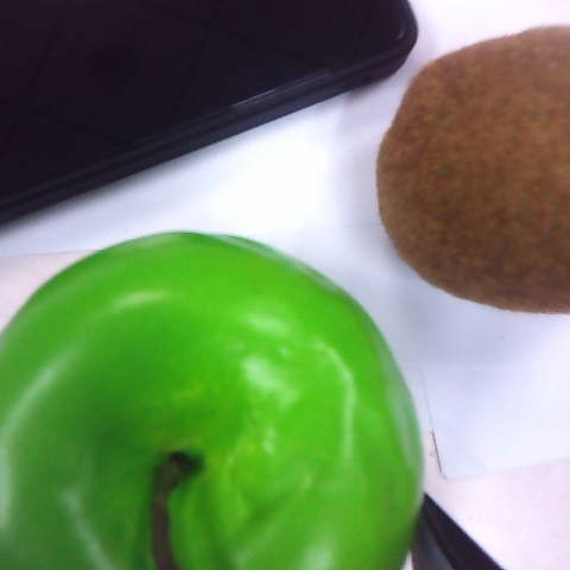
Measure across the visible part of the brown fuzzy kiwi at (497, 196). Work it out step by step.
Real span: about 5.3 cm
Endpoints: (497, 39), (497, 305)
Apparent span = 305 - 39 = 266 px
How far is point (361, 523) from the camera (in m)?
0.071
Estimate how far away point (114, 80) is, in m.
0.140
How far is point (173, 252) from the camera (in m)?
0.083
